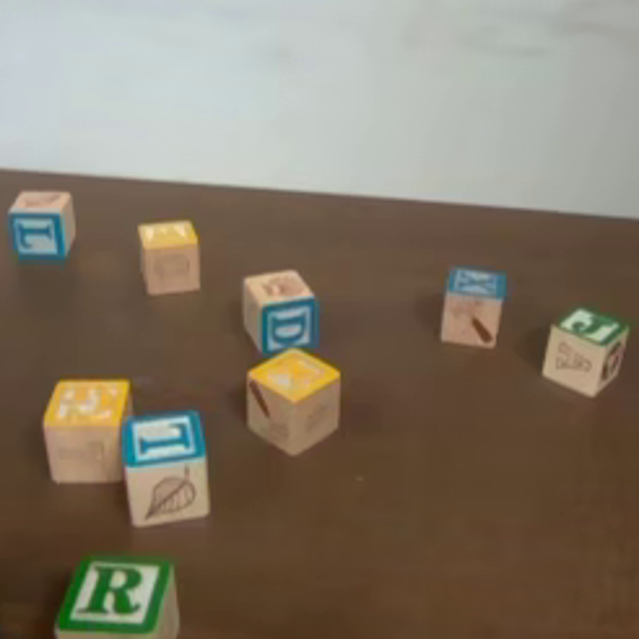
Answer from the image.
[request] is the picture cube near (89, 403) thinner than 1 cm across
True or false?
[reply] false
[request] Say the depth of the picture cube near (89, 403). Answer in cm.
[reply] ~34.4 cm
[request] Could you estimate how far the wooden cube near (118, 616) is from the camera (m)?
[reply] ~0.256 m
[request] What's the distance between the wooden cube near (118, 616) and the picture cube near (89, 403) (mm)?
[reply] ~110 mm
